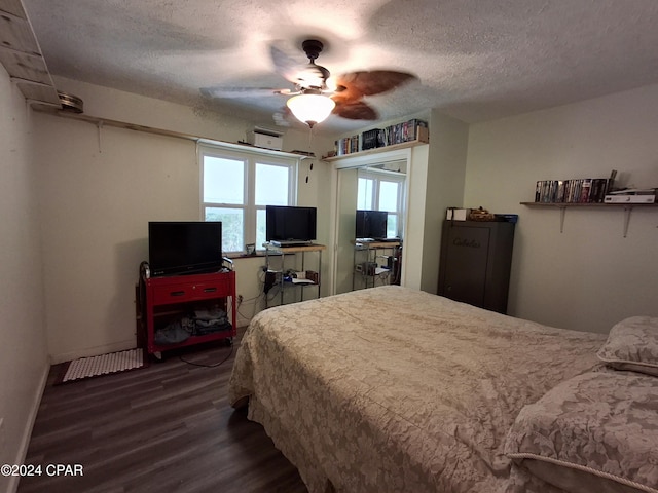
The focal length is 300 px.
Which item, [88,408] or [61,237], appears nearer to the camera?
[88,408]

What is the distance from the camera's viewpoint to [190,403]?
84.4 inches

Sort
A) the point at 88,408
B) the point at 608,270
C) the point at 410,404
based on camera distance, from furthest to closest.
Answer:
the point at 608,270
the point at 88,408
the point at 410,404

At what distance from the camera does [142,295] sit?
2.86 metres

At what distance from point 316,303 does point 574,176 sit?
96.2 inches

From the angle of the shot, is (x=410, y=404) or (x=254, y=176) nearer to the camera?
(x=410, y=404)

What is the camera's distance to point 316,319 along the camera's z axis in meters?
1.92

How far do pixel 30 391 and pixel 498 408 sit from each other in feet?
8.62

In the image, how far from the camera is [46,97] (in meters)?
2.13

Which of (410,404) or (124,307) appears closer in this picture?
(410,404)

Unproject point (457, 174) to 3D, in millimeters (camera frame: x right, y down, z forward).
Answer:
(1381, -782, 3281)

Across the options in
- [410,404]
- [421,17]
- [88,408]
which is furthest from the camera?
[88,408]

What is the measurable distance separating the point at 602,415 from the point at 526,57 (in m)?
2.01

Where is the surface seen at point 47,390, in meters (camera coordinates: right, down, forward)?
(-2.04, 1.05, 2.21)

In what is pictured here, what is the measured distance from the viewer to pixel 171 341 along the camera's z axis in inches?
106

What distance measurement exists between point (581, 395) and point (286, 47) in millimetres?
2189

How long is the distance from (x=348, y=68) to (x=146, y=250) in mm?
2444

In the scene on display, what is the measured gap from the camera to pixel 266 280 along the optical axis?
3631mm

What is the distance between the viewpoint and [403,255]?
3.29 m

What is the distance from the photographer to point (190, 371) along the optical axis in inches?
101

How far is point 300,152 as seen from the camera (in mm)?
3664

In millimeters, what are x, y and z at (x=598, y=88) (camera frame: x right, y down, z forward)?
(2040, -1193, 2299)

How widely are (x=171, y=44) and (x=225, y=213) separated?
1.83m
